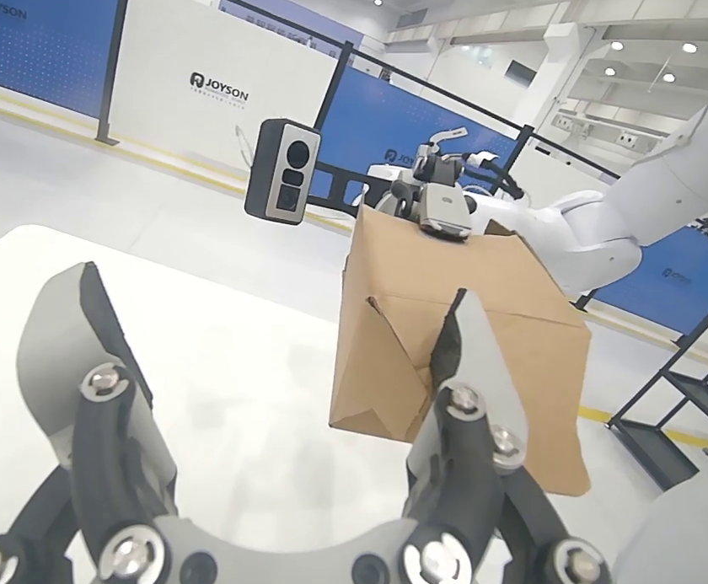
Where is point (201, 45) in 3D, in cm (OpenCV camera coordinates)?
(-95.6, -157.3, 239.6)

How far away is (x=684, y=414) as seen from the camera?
2.778 m

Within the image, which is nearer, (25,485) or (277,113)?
(25,485)

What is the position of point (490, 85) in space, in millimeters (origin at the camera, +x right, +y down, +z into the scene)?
(1711, -2587, 5272)

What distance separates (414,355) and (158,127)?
305.2 centimetres

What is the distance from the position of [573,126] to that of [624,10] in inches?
49.19

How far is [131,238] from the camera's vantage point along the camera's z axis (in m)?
1.721

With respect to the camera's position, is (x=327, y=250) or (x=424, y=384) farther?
(x=327, y=250)

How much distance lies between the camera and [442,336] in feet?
0.417

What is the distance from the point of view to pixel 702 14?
12.748ft

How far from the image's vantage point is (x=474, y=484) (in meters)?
0.075

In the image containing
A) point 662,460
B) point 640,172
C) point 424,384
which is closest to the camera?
point 424,384

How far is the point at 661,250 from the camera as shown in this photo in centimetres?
383.3

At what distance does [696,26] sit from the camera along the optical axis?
4160 millimetres

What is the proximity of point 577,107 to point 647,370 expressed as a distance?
348.9 centimetres

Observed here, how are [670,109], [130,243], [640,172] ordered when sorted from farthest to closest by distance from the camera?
[670,109] > [130,243] > [640,172]

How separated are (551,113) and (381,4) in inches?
114.64

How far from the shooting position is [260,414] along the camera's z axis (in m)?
0.446

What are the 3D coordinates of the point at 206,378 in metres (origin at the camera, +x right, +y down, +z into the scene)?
(-0.169, 0.101, 0.449)

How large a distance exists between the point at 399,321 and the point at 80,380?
10.0 centimetres

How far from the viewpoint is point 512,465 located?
85 millimetres

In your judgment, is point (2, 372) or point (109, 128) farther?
point (109, 128)

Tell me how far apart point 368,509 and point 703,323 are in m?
2.372
